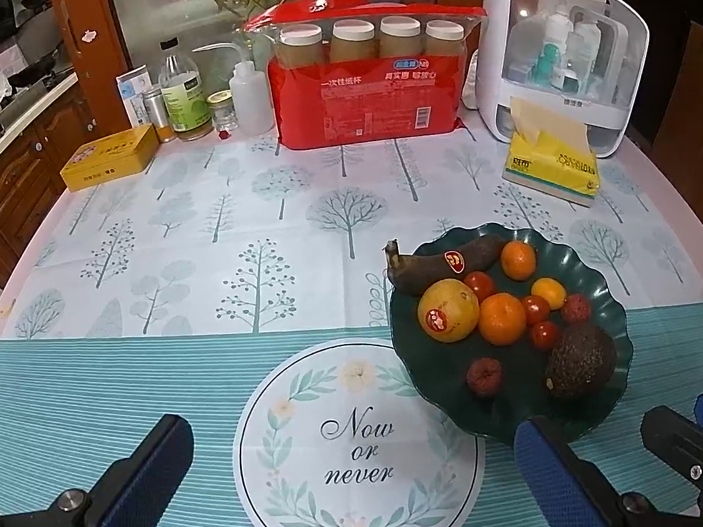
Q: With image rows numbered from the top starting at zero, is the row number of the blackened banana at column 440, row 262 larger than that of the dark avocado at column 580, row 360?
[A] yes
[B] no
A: [B] no
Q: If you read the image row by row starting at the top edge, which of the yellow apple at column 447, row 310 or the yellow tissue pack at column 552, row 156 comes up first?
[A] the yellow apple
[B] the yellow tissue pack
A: [B] the yellow tissue pack
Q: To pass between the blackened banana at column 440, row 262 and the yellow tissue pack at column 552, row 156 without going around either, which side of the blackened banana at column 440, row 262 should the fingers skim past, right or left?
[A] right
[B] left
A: [A] right
